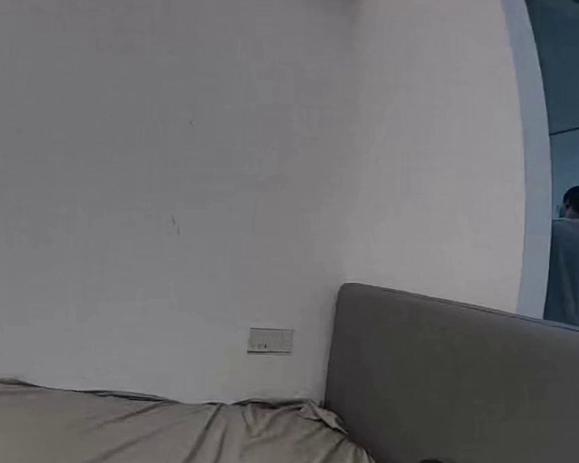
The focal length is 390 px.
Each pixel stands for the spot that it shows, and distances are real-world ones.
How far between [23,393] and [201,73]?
1379mm

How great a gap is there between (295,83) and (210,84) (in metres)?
0.346

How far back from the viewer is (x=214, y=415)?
125.3 cm

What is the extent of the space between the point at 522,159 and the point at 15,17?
179.5cm

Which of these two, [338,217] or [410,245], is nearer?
[410,245]

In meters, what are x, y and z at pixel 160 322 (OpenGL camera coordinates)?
(-0.462, -0.330, -1.341)

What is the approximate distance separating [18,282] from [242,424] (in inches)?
38.03

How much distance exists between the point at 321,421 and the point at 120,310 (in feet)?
2.775

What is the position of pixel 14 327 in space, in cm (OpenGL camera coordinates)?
(-99.7, -34.1, -116.1)

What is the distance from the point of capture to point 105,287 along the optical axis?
50.48 inches

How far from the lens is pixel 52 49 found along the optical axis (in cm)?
124.8

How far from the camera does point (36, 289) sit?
1198 millimetres

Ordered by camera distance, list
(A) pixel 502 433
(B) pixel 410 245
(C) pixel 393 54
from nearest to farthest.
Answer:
(A) pixel 502 433 → (B) pixel 410 245 → (C) pixel 393 54

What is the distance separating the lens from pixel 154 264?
134.4 cm

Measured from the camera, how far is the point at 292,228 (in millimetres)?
1516

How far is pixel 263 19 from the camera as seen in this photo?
1.523 meters

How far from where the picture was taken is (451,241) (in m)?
1.037

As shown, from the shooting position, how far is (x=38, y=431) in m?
0.858

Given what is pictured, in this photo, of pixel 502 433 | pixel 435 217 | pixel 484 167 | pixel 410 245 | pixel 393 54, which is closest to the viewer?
pixel 502 433

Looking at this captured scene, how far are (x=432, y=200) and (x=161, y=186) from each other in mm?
913

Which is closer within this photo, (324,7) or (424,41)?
(424,41)

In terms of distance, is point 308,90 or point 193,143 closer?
point 193,143

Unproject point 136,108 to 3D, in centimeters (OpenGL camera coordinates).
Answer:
(-54.5, 47.2, -134.7)
